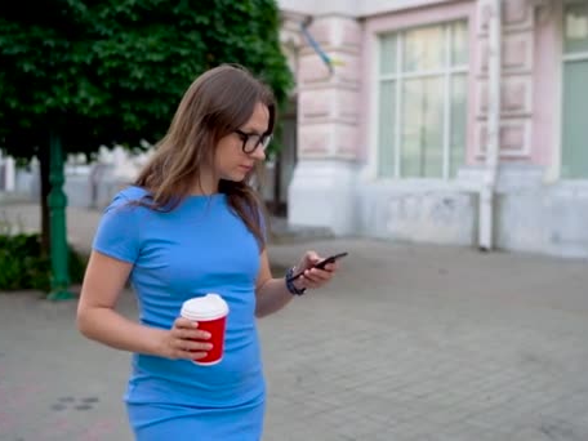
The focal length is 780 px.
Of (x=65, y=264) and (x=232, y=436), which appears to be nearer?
(x=232, y=436)

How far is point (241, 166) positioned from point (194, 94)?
0.74 ft

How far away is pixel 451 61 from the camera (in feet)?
42.3

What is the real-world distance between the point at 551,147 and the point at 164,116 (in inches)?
248

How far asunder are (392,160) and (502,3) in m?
3.43

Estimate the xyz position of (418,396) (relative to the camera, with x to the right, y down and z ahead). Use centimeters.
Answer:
(78, 110, 489)

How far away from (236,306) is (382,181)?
12.0 m

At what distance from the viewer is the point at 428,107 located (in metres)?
13.3

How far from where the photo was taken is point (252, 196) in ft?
7.52

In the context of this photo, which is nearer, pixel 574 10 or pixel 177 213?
pixel 177 213

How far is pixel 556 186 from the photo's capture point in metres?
11.2

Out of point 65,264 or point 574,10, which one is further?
point 574,10

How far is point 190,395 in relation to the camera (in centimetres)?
203

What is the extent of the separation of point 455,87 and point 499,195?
2201 millimetres

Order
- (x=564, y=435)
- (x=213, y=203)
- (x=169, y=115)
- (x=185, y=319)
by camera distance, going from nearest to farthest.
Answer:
1. (x=185, y=319)
2. (x=213, y=203)
3. (x=564, y=435)
4. (x=169, y=115)

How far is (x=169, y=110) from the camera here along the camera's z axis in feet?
24.6

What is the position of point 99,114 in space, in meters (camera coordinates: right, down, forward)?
(-1.78, -0.97, 7.22)

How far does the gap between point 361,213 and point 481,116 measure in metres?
2.95

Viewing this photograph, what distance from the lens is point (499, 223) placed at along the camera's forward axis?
11742mm

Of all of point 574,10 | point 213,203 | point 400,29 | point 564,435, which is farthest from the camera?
point 400,29

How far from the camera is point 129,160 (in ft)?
62.8

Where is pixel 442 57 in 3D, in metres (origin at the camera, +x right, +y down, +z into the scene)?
(2.49, -2.72, 13.00)

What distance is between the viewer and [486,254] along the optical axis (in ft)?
37.5
